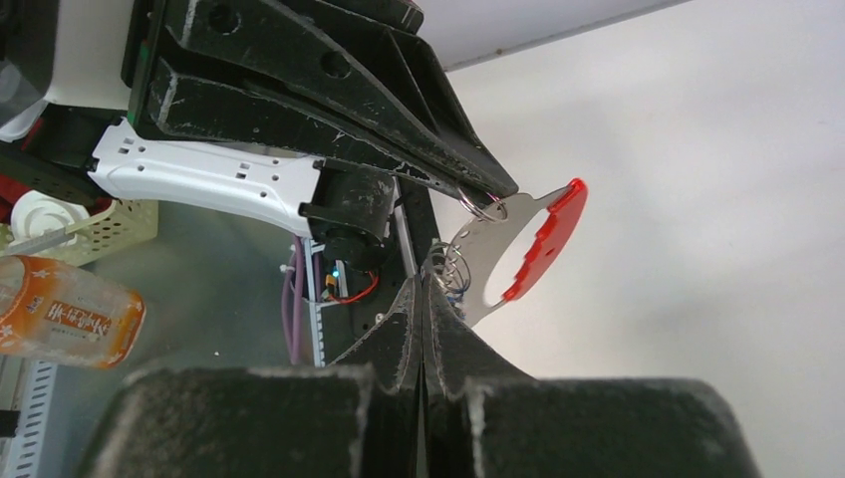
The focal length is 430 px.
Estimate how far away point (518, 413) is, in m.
0.031
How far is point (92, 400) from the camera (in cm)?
49.7
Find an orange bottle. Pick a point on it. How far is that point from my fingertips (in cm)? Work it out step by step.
Where the fingertips would meet: at (421, 288), depth: about 14.9 cm
Orange bottle: at (72, 318), depth: about 43.6 cm
Forward = object depth - fingertip depth = 43.6 - 14.9 = 28.7 cm
Right of the fingertips: about -36.2 cm
Down from the fingertips: about 6.4 cm
Straight-line distance = sqrt(forward^2 + right^2 + down^2) = sqrt(28.7^2 + (-36.2)^2 + 6.4^2) = 46.6 cm
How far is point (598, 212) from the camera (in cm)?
48.3
